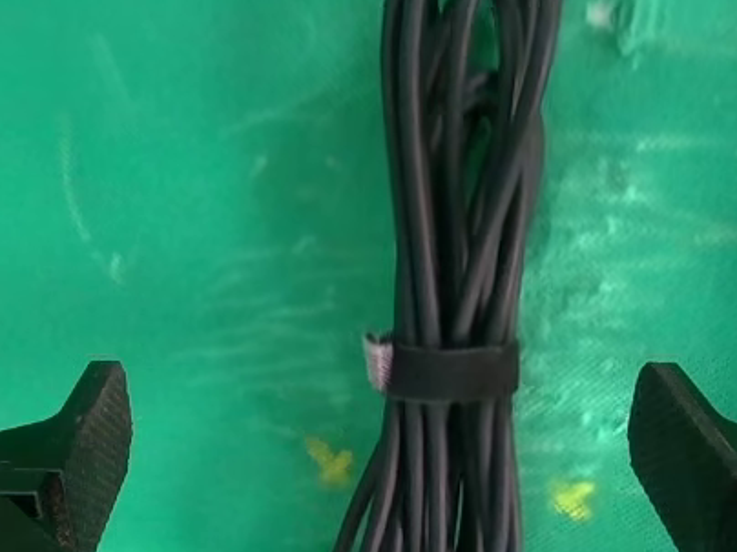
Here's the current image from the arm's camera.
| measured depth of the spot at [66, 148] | 20.2 centimetres. |
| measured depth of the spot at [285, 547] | 21.8 centimetres. |
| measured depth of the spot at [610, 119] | 18.0 centimetres. |
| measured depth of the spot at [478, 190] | 17.5 centimetres. |
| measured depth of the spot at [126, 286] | 20.7 centimetres. |
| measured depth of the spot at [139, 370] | 21.2 centimetres. |
